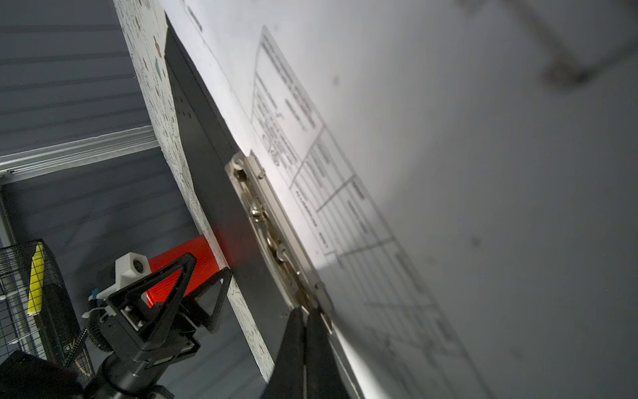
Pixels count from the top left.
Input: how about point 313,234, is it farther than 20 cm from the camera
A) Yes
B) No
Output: B
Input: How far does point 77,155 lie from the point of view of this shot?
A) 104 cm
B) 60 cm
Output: B
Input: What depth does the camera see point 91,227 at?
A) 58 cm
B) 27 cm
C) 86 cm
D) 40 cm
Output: A
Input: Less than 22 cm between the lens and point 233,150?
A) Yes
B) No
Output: A
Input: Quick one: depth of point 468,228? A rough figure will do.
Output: 4 cm
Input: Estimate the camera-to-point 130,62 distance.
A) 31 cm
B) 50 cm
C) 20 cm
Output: B
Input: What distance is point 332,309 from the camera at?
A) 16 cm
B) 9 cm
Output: B
